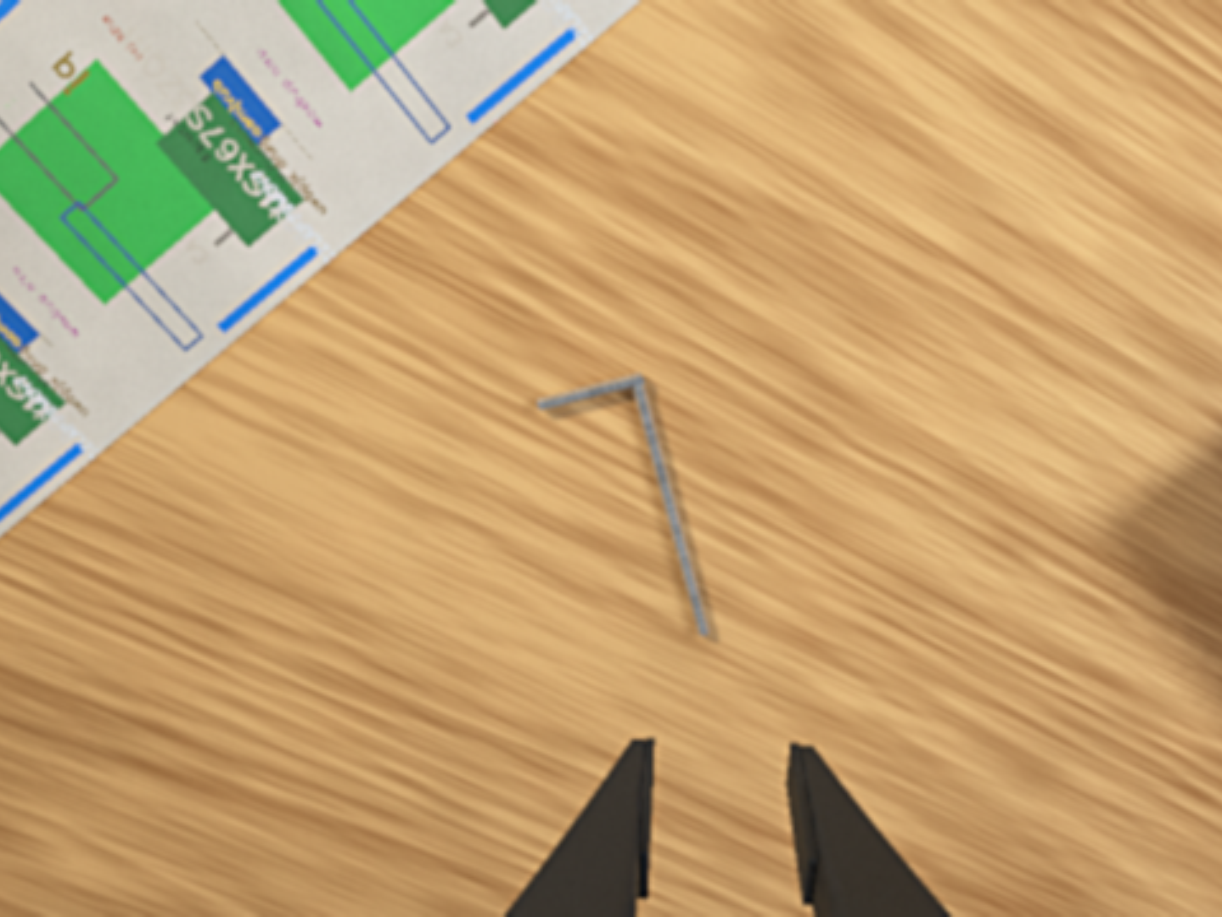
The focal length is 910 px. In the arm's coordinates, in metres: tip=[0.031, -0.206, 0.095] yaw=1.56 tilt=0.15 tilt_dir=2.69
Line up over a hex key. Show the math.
Hex key: pixel (658, 472)
Spot straight below the gripper: (679, 529)
Offset right in the image ≈ -0.007 m
Offset up in the image ≈ 0.017 m
Image right, in the arm's axes = (cos(yaw), sin(yaw)) = (cos(1.56), sin(1.56)) = (0.011, 1.000)
Image up, in the arm's axes = (-sin(yaw), cos(yaw)) = (-1.000, 0.011)
Move = offset right * image right + offset up * image up = -0.007 * (0.011, 1.000) + 0.017 * (-1.000, 0.011) = (-0.017, -0.007) m
New position = tip + move = (0.031, -0.206) + (-0.017, -0.007) = (0.014, -0.213) m
Distance to move = sqrt((-0.017)^2 + (-0.007)^2) = 0.018 m
Lined up already (within 0.02 m)? 0.018 < 0.02, so yes
